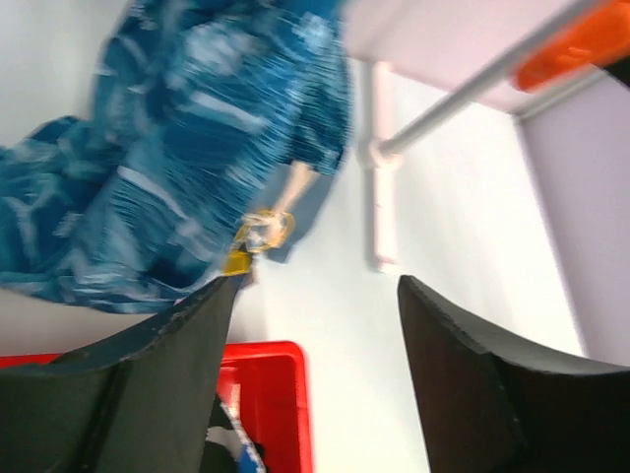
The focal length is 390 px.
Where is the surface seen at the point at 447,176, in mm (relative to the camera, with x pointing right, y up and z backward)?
(243, 103, -704)

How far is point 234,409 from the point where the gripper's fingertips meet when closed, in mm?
290

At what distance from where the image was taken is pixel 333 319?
48.4cm

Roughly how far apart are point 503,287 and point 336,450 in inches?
17.21

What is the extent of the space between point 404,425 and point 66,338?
39.9 cm

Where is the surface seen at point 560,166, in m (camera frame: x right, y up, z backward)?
(0.563, 0.152, -0.869)

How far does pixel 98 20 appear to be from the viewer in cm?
45.1

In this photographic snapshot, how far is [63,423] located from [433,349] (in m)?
0.09

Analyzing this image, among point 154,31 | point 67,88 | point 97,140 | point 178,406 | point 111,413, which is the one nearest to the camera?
point 111,413

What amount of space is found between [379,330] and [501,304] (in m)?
0.29

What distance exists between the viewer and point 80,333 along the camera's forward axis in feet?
1.12

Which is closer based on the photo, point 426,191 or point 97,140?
point 97,140

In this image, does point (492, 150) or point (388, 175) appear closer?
point (388, 175)

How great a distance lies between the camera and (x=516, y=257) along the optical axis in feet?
2.43

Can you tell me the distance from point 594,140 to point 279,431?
0.87 meters

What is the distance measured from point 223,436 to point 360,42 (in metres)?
0.61

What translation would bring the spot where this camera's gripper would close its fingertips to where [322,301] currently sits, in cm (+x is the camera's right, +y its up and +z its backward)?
(1.1, -6.8, -33.5)

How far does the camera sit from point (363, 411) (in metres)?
0.47

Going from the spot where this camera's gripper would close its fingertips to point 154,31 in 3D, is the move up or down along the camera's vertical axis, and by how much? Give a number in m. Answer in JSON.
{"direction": "up", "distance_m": 0.145}

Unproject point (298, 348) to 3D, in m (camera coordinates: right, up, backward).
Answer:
(-0.015, -0.109, -0.364)

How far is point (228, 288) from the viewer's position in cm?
14.5

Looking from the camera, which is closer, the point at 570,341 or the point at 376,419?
the point at 376,419

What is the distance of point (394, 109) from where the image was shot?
0.68m

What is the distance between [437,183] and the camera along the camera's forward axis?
68.3cm

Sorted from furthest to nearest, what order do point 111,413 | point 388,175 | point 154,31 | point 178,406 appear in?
point 388,175
point 154,31
point 178,406
point 111,413

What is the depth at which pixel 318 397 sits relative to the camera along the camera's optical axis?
0.44m

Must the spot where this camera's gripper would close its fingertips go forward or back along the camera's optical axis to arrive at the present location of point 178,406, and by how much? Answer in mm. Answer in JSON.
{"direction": "back", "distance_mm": 57}
